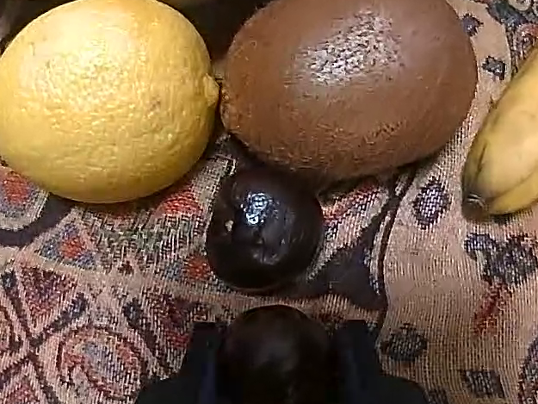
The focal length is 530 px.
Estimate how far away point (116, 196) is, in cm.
12.6
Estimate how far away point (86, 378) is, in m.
0.123
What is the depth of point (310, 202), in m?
0.126
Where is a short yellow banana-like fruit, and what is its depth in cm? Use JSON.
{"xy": [535, 131], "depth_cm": 12.4}
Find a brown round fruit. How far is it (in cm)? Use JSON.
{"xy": [354, 77], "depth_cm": 11.3}
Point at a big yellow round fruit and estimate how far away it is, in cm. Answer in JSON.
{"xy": [100, 104], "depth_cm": 10.9}
